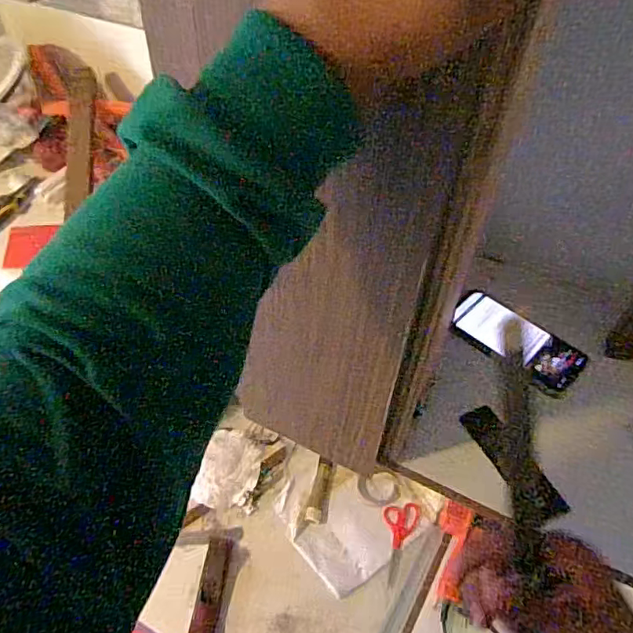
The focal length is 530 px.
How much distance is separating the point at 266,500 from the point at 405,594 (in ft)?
1.088

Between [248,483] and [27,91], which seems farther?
[248,483]

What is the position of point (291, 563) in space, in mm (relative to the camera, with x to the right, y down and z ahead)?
(-52, 503, 1076)

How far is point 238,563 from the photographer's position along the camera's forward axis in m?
1.070

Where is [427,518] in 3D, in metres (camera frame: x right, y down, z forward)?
(0.231, 0.423, 1.118)

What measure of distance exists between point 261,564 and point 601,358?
2.517ft

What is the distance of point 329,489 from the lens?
1152 mm

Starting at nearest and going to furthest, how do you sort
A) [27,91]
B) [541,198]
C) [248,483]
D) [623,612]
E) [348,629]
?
[623,612]
[541,198]
[27,91]
[348,629]
[248,483]

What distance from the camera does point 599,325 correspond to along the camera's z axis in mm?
640

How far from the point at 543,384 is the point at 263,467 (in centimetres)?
71.4

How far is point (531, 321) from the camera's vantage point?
68.4 centimetres

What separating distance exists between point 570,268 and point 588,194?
3.42 inches

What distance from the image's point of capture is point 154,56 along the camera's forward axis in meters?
0.349

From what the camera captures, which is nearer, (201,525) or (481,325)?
(481,325)

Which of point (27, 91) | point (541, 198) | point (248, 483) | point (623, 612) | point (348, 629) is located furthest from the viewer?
point (248, 483)

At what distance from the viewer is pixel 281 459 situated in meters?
1.190

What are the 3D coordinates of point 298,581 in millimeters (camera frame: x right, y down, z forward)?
(-36, 530, 1057)

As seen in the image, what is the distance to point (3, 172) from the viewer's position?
34.04 inches

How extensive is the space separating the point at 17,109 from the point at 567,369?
879mm

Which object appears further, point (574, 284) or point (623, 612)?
point (574, 284)

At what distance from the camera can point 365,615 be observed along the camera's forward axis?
1.006m

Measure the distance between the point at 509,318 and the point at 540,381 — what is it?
9.3 centimetres

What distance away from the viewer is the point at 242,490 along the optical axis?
1143 millimetres
